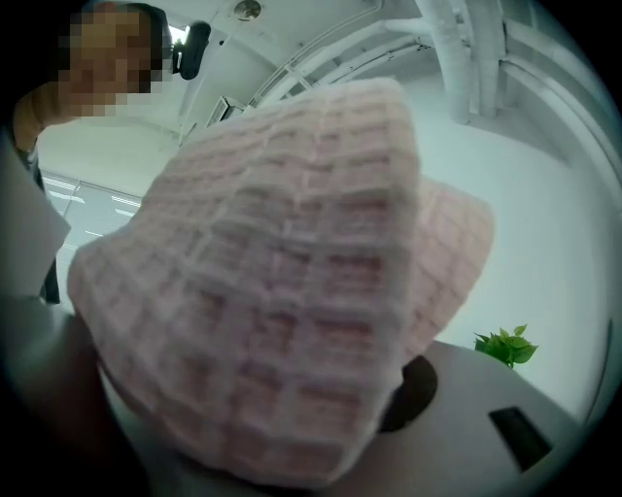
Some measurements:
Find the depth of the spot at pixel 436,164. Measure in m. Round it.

I'd say 0.55 m.

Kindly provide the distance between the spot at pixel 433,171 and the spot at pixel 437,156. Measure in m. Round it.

That's roughly 0.10 m.

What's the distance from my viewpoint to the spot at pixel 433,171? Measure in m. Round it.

Looks like 0.55 m.

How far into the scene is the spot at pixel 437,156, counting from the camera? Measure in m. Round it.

Roughly 0.54 m from the viewpoint.

